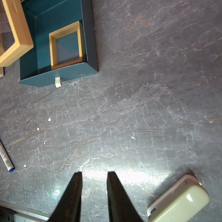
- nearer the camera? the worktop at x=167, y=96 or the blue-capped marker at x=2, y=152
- The worktop.
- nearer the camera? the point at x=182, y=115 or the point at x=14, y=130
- The point at x=182, y=115.
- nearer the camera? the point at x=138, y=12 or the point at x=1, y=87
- The point at x=138, y=12.
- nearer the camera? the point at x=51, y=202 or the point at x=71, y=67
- The point at x=71, y=67.
